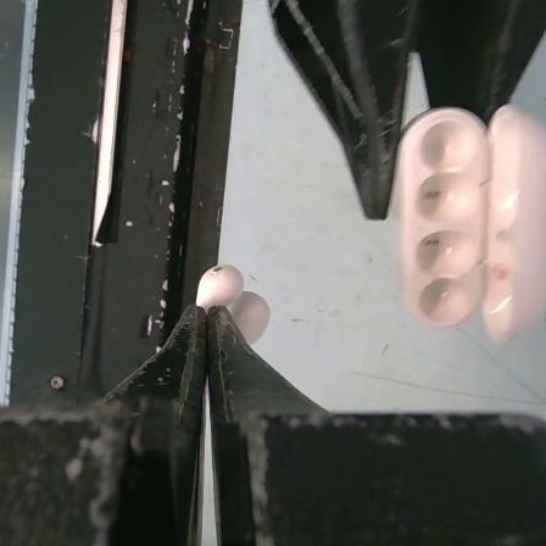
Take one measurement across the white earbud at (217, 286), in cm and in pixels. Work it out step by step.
Physical size ≈ 1.3 cm
Edge pixels: (198, 290), (242, 283)
Apparent size = √((242 - 198)² + (290 - 283)²) = 45 px
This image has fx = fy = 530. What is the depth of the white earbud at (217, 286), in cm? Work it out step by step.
Depth = focal length × physical size / apparent size = 530 × 1.3 / 45 = 15.3 cm
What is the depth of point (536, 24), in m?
0.135
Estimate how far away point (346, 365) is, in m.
0.338
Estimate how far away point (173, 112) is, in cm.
36.1
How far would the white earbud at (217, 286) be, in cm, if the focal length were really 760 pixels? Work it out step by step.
Depth = focal length × physical size / apparent size = 760 × 1.3 / 45 = 22.0 cm
